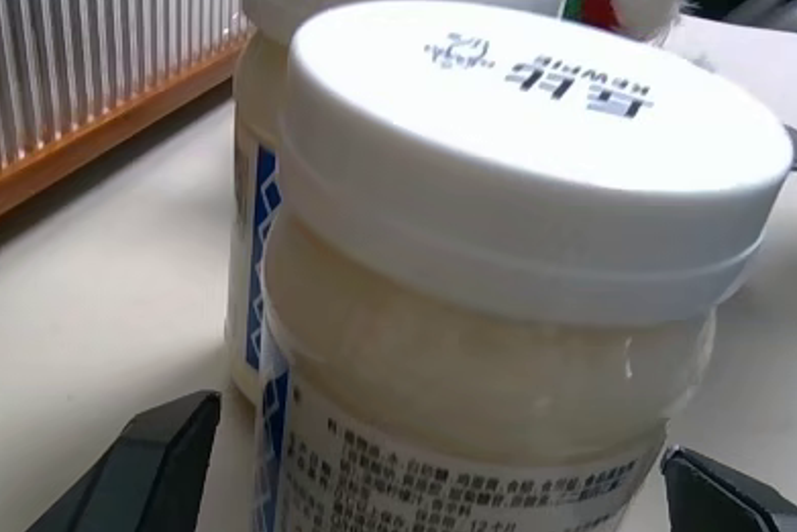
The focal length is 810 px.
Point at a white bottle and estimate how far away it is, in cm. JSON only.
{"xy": [526, 196], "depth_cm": 7.6}
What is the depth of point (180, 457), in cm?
9.7
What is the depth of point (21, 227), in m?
0.24
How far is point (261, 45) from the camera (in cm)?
14.7
